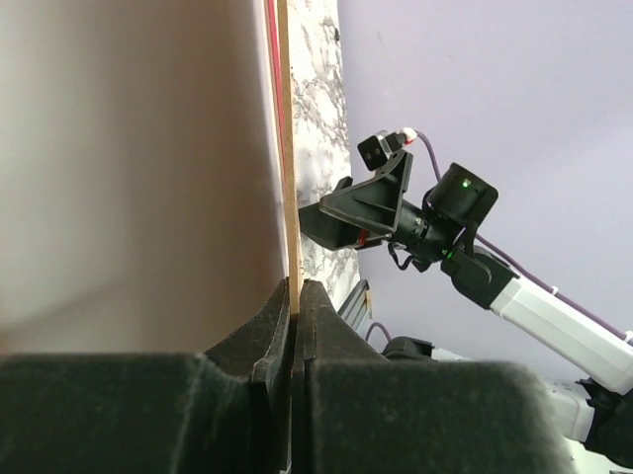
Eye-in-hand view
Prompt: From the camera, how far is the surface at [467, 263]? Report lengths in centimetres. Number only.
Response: 47.3

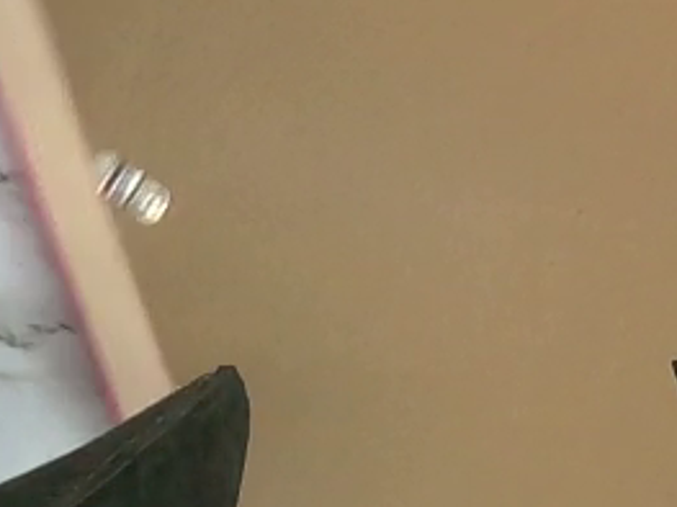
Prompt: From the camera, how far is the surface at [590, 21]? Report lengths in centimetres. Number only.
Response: 34.7

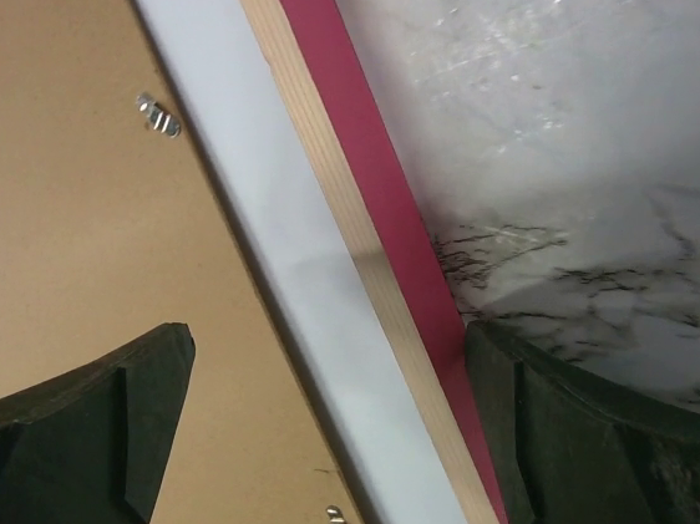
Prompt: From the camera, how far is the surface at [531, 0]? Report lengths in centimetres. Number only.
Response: 10.3

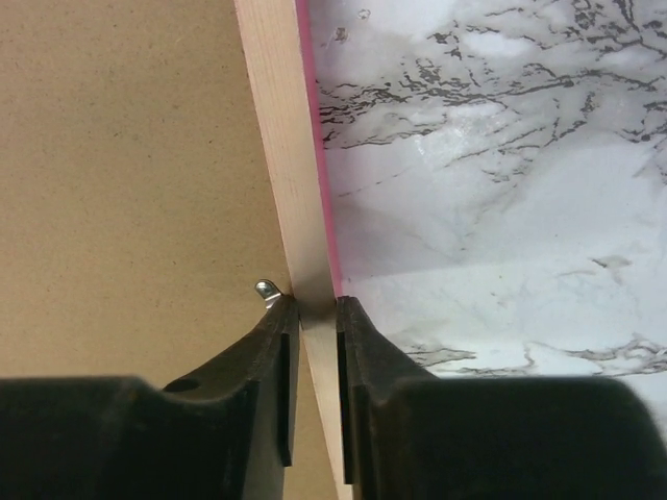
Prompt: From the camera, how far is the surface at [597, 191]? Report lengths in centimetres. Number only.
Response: 13.5

